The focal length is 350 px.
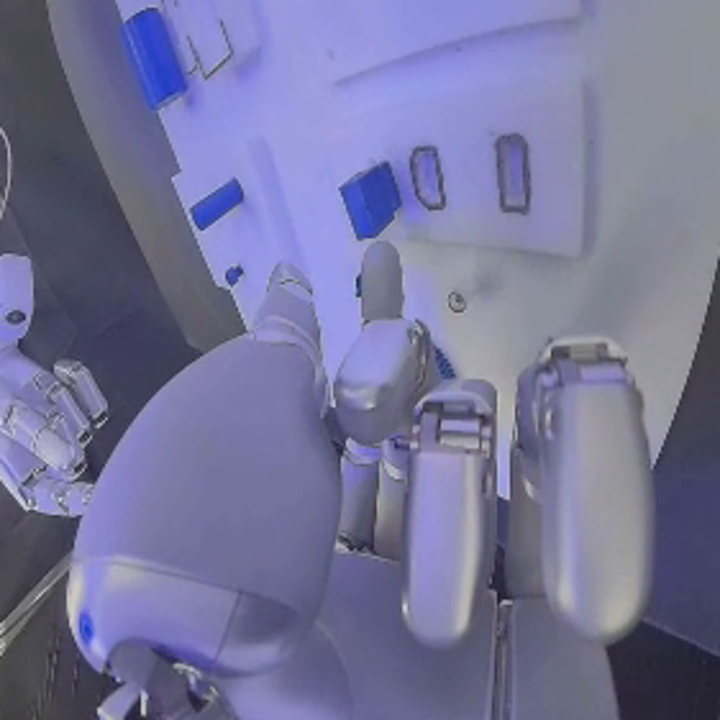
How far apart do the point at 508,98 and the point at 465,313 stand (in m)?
0.092

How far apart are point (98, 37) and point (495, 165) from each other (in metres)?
0.457

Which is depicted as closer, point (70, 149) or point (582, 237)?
point (582, 237)

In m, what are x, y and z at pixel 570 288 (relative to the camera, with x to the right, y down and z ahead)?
(0.088, -0.023, 0.130)

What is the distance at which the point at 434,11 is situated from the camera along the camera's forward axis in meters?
0.097

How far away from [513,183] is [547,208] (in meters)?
0.014

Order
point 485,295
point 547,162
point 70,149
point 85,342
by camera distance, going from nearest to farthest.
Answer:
point 547,162 < point 485,295 < point 70,149 < point 85,342

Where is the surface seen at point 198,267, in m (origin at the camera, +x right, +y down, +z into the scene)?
(-0.212, -0.098, 0.416)

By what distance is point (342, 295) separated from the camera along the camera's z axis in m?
0.238

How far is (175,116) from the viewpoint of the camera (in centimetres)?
24.5

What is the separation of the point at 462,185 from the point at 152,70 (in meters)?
0.225

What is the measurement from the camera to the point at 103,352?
92.0 centimetres

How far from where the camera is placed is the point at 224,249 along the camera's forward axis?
0.950 feet

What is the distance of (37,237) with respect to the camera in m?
0.669

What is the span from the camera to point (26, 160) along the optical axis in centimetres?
59.2

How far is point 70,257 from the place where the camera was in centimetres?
76.7

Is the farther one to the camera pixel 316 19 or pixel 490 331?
pixel 490 331

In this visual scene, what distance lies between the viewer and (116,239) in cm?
87.8

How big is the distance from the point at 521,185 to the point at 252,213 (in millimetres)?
182

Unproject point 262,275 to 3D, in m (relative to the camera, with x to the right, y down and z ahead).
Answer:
(-0.079, -0.055, 0.270)

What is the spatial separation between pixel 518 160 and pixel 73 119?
1135 mm

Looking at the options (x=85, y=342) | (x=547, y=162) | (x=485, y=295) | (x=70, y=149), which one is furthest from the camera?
(x=85, y=342)

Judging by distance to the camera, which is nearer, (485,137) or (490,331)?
(485,137)
